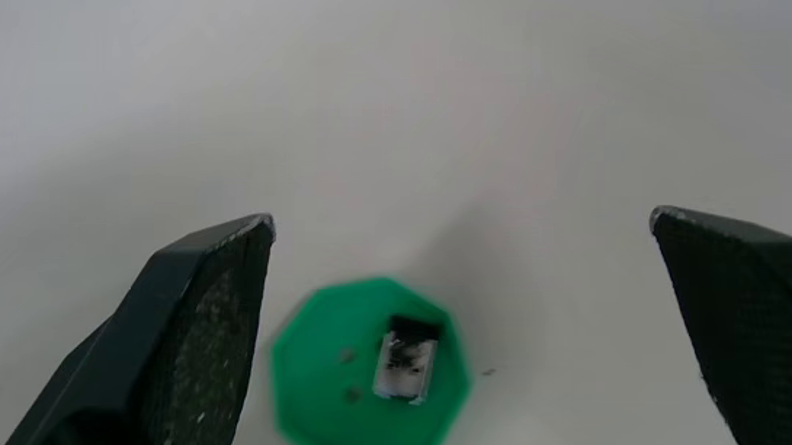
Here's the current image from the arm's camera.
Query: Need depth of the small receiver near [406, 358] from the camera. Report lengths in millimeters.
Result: From where the picture was taken, the small receiver near [406, 358] is about 137 mm away.
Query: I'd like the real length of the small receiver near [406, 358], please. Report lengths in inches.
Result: At its longest, the small receiver near [406, 358] measures roughly 0.8 in.
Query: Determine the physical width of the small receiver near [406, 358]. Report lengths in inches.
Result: The real width of the small receiver near [406, 358] is roughly 0.5 in.
